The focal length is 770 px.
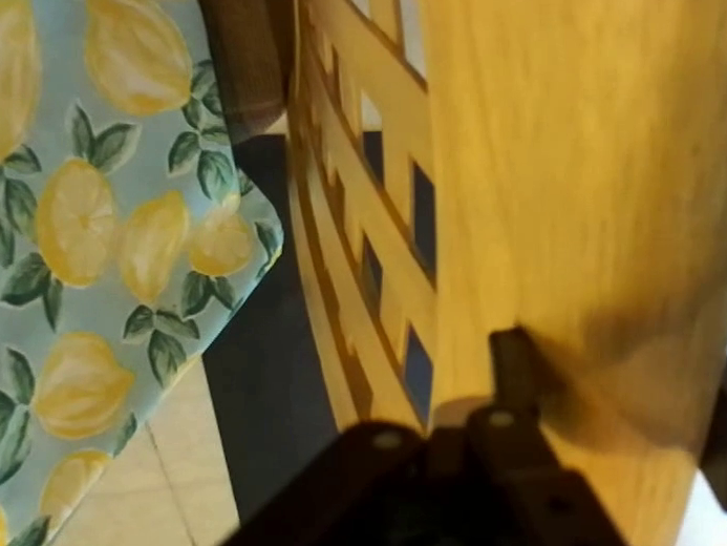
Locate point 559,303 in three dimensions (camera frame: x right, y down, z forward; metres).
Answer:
(0.037, 0.006, 0.143)

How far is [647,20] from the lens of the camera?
106 millimetres

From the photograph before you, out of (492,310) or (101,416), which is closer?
(492,310)

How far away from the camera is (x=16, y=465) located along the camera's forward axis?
1.521 ft

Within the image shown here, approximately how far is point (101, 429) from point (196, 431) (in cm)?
108.9

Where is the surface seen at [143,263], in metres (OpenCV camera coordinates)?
(-0.152, -0.007, 0.567)

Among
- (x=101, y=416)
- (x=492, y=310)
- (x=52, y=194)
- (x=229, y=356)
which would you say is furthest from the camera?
(x=229, y=356)

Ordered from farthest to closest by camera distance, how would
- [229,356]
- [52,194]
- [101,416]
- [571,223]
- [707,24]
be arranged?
1. [229,356]
2. [101,416]
3. [52,194]
4. [571,223]
5. [707,24]

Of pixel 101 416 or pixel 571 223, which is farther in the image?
pixel 101 416

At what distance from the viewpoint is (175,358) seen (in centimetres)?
60.4

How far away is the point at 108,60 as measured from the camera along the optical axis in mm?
504

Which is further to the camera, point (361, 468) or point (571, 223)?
point (571, 223)

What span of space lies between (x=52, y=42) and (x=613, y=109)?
1.360 ft

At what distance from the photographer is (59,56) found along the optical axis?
465mm

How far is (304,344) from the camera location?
1461 millimetres

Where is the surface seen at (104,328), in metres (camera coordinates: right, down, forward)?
(-0.168, 0.037, 0.534)

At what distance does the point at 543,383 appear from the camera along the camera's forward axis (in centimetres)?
15.4

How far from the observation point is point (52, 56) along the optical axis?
461 millimetres

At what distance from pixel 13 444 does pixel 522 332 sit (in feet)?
1.267

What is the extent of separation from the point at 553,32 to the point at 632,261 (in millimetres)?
40

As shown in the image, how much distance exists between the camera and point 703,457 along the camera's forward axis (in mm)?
143

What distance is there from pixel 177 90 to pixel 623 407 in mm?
479

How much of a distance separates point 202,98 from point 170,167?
2.18 inches
